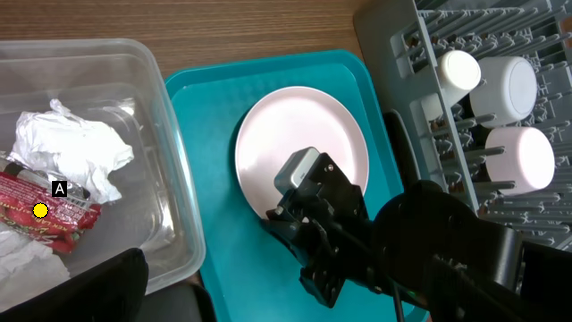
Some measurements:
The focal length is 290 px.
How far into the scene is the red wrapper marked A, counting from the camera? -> about 22.8 cm
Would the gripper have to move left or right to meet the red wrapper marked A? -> left
